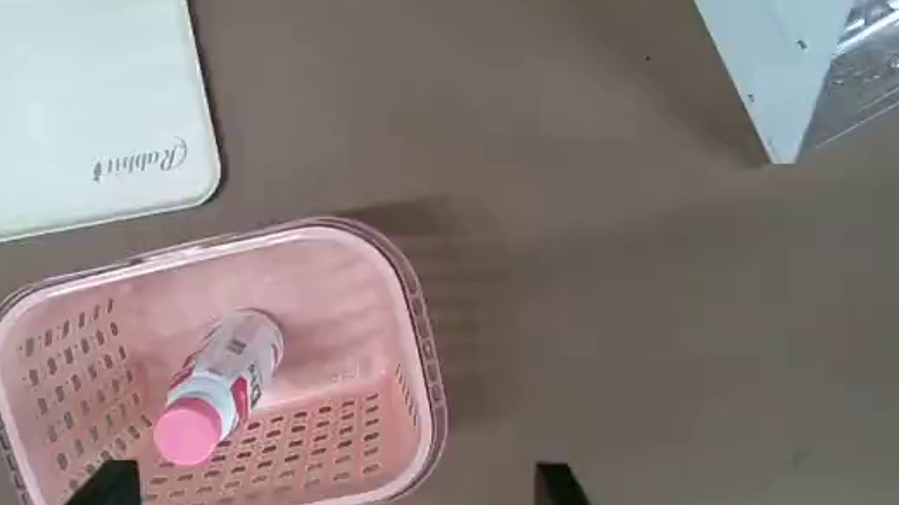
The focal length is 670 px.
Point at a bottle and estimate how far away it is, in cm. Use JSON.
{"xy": [220, 385], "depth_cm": 44.4}
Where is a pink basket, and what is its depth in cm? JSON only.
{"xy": [81, 354], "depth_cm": 53.4}
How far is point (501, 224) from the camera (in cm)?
59.4
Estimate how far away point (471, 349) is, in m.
0.611
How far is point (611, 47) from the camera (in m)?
0.569
